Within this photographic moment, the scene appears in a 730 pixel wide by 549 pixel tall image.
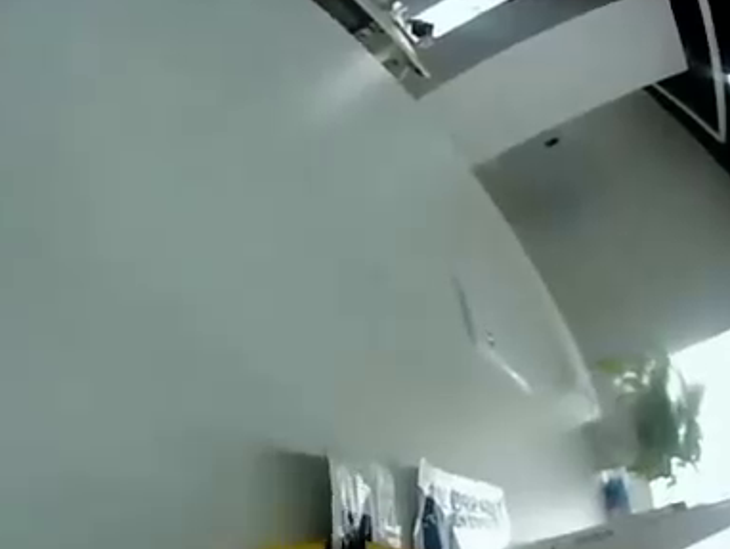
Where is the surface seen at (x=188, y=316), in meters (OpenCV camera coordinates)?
(-0.055, 0.011, 0.118)

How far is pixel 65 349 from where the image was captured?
8.0cm

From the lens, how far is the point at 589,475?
2.152ft

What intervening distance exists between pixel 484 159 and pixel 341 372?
2.738 m

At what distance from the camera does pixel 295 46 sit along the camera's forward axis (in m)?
0.354

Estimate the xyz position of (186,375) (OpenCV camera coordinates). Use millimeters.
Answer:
(-52, 28, 106)

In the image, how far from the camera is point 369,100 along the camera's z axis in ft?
1.502

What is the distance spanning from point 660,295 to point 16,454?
2.780 metres

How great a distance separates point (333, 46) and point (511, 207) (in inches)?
108.18

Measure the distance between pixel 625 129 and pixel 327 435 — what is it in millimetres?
3518

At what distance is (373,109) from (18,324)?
433mm

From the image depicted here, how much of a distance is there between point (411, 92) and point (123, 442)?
8.531 feet

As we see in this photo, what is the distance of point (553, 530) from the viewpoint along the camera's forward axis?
0.317 meters

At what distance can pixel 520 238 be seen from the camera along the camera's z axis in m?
2.810

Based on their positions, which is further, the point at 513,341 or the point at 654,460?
the point at 654,460

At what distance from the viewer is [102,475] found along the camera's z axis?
72mm

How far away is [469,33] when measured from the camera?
2.315m

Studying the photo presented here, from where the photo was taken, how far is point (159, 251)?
0.394ft

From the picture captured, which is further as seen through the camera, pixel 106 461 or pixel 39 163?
pixel 39 163

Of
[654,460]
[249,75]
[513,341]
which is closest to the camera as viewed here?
[249,75]

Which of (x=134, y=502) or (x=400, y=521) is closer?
(x=134, y=502)

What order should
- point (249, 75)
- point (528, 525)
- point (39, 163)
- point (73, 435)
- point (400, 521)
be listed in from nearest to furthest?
point (73, 435)
point (39, 163)
point (400, 521)
point (249, 75)
point (528, 525)

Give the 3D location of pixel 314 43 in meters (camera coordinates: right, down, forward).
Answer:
(-0.055, -0.279, 0.422)
